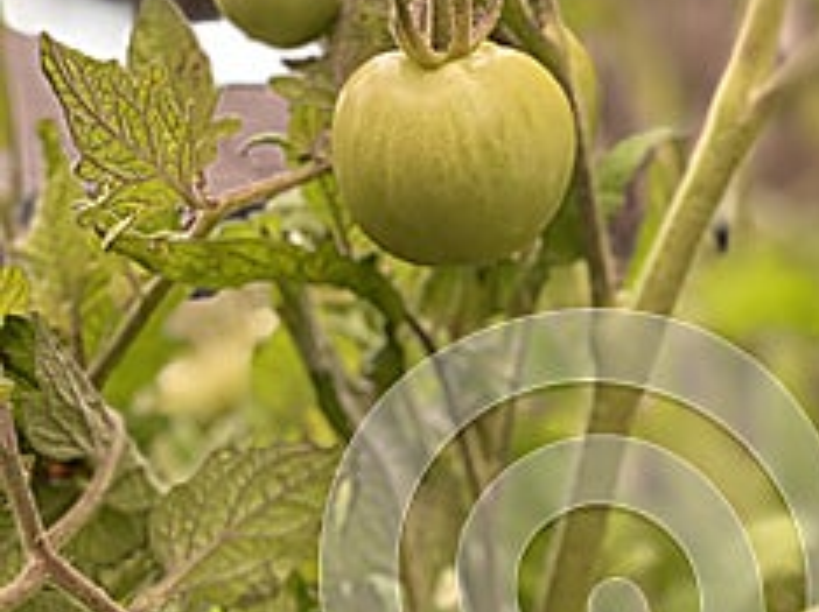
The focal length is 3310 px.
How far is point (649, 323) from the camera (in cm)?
74.1
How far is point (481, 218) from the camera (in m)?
0.620
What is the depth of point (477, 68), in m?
0.617
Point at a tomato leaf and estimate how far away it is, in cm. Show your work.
Position in the image: (253, 260)
Opposite edges: (117, 246), (379, 274)
Apparent size = √((379 − 117)² + (274 − 246)²) = 263 px
Real size ≈ 5.5 cm
Depth = focal length × real size ÷ apparent size = 3310 × 5.5 ÷ 263 = 69.2 cm
